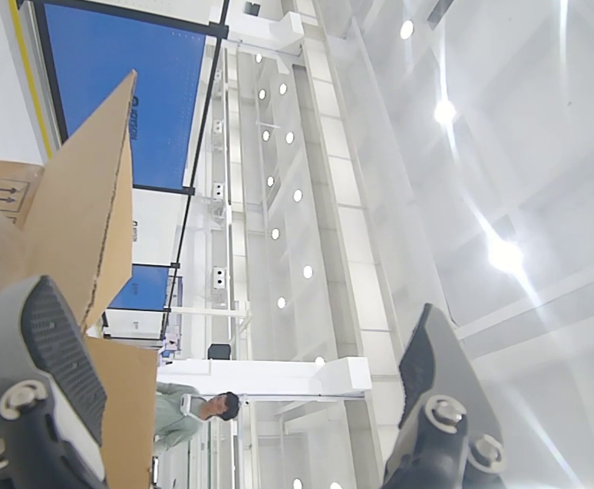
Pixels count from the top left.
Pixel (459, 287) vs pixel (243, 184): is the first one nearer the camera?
yes

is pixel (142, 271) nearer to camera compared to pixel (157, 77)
no

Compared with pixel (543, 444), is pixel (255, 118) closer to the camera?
no

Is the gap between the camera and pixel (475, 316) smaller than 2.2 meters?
no

